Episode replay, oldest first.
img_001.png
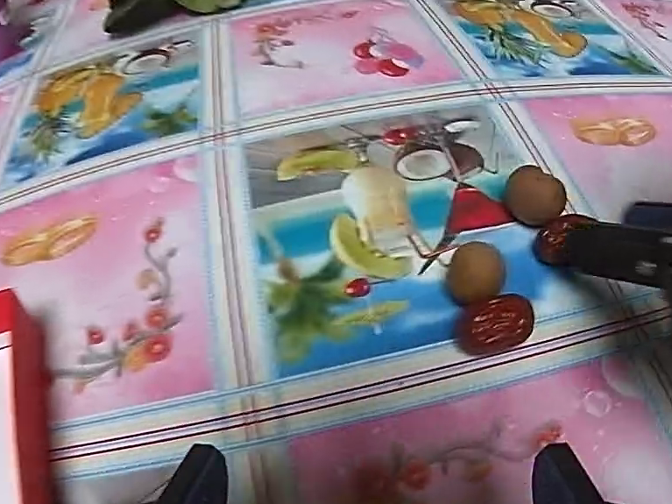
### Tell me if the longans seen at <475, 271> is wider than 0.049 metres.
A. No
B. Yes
A

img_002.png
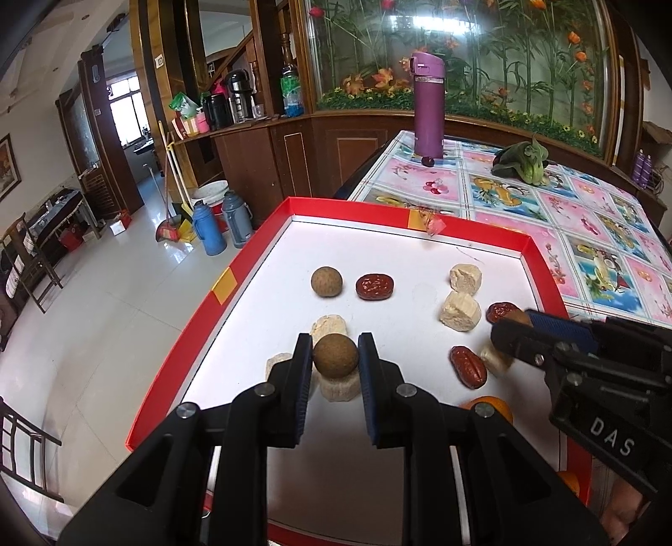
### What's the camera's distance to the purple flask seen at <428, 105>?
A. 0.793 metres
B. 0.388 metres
B

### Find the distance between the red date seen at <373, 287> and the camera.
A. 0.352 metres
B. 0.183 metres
B

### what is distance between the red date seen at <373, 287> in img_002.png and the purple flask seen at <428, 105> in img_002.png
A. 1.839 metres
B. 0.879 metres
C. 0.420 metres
C

